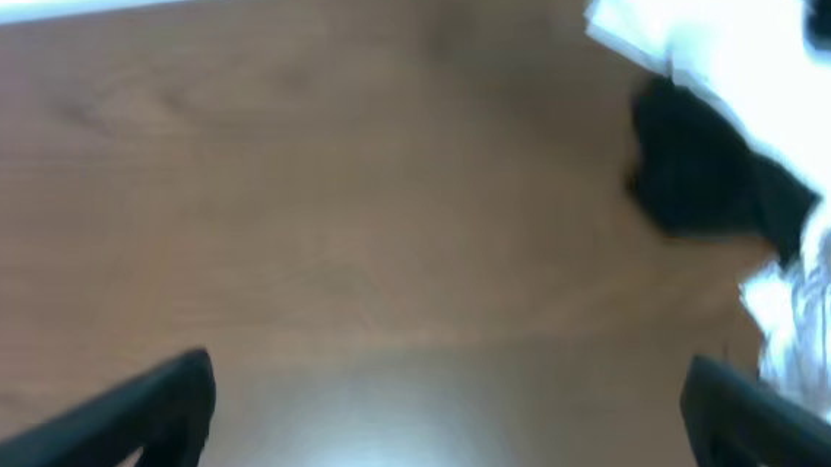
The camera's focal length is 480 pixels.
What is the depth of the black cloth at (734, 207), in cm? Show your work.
Actual size ≈ 15.9 cm
Edge pixels: (634, 124), (793, 257)
Apparent size = √((793 − 634)² + (257 − 124)²) = 207 px
Depth = focal length × actual size ÷ apparent size = 480 × 15.9 ÷ 207 = 36.9 cm
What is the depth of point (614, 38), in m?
0.42
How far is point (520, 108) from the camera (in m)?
0.41
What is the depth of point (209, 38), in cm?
43.1
